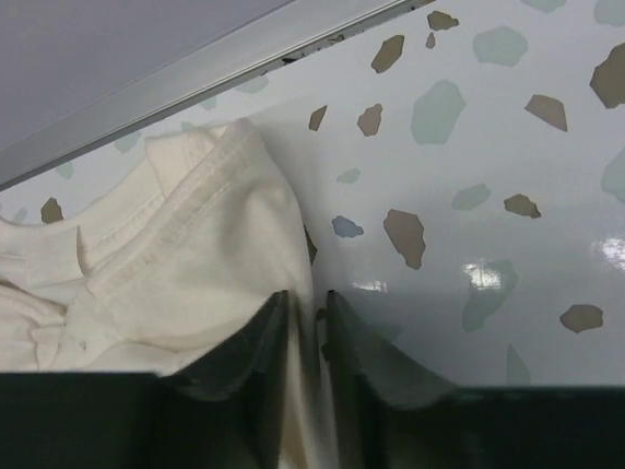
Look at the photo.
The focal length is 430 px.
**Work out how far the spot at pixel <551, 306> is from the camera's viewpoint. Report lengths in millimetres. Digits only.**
122

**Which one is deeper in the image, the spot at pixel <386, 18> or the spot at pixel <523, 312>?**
spot at pixel <386, 18>

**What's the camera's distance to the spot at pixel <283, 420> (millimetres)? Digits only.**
138

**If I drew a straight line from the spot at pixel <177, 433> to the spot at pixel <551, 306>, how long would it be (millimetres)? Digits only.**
112

